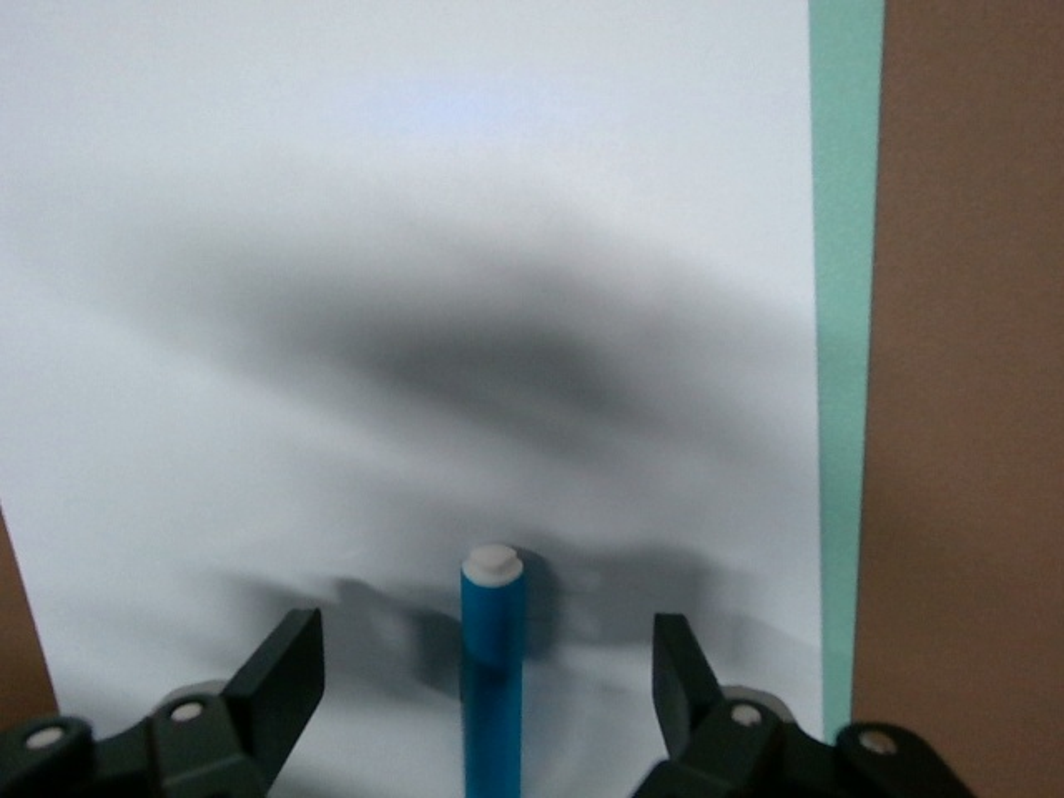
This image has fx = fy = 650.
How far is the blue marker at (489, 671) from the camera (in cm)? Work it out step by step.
Physical size ~ 1.5 cm
Opposite edges: (461, 671), (521, 672)
Size in the image = sqrt((521 - 461)**2 + (672 - 671)**2) = 60 px
Depth = focal length * physical size / size in the image = 650 * 1.5 / 60 = 16.2 cm
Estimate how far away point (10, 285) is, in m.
0.154
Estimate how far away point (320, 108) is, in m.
0.145
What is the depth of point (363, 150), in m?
0.147
